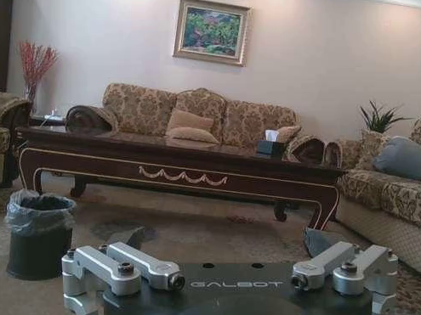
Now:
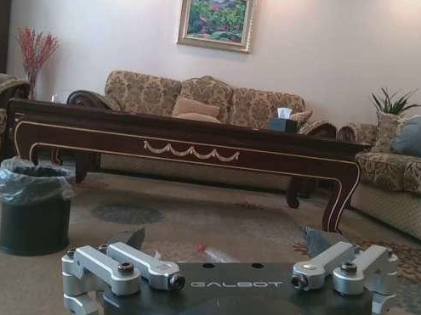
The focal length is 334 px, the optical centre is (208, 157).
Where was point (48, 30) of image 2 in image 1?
[48, 42]
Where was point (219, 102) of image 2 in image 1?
[213, 114]
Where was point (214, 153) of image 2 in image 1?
[204, 177]
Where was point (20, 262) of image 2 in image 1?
[28, 287]
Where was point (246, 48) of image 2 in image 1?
[239, 61]
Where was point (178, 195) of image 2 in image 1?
[172, 209]
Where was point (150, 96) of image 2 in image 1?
[147, 108]
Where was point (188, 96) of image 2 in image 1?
[183, 108]
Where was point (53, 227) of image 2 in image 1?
[57, 253]
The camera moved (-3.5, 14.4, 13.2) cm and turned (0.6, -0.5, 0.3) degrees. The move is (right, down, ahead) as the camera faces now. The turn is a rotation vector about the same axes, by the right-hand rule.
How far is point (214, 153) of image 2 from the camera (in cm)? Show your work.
In image 1: (204, 177)
Lens distortion: small
Corrected for the turn = (204, 177) rotated by (-0.6, 0.5, -0.3) degrees = (207, 181)
Parallax in y = 181 - 153 = 28 px
Pixels from centre = 181 - 157 = 24 px
Depth = (focal length · move down - pixels from centre · move ahead) / parallax = (334 · 14.4 - 24 · 13.2) / 28 = (4809.6 - 316.8) / 28 = 4492.8 / 28 = 160.5 cm
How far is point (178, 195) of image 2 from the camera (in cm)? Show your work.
In image 1: (172, 209)
Lens distortion: small
Corrected for the turn = (172, 209) rotated by (-0.6, 0.5, -0.3) degrees = (175, 213)
Parallax in y = 213 - 195 = 18 px
Pixels from centre = 213 - 157 = 56 px
Depth = (focal length · move down - pixels from centre · move ahead) / parallax = (334 · 14.4 - 56 · 13.2) / 18 = (4809.6 - 739.2) / 18 = 4070.4 / 18 = 226.1 cm
